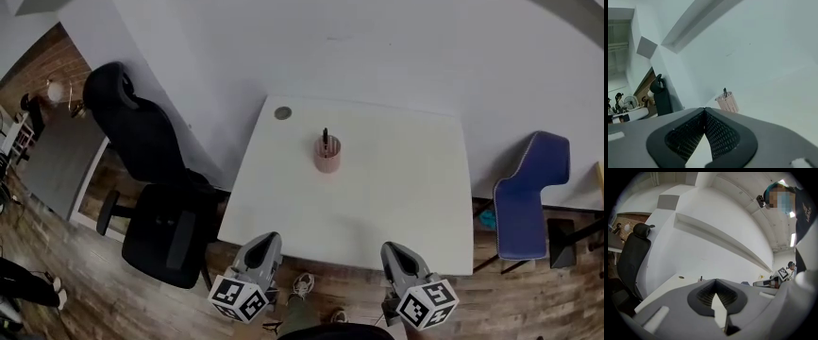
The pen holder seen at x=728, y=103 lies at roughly 17.1 inches from the camera.
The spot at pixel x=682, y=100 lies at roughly 36.1 inches from the camera.
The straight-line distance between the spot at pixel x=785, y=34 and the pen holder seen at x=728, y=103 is 19.9 inches.
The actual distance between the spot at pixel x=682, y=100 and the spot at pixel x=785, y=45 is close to 38.3 inches.
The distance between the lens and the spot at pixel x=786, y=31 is 15.2 inches.
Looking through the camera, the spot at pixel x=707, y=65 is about 31.5 inches away.
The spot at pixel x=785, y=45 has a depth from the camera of 16.7 inches.
